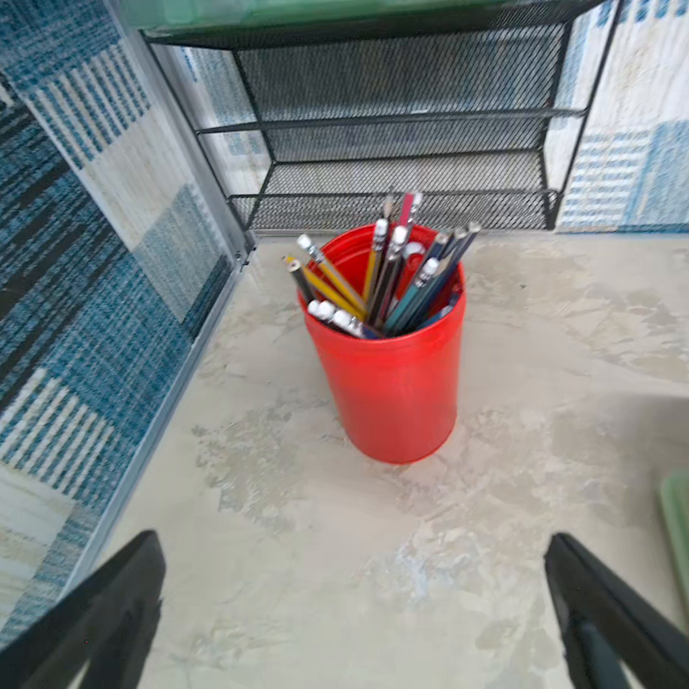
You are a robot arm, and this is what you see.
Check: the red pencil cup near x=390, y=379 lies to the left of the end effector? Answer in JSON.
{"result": false}

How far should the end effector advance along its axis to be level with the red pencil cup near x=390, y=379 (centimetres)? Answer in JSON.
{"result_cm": 13.5}

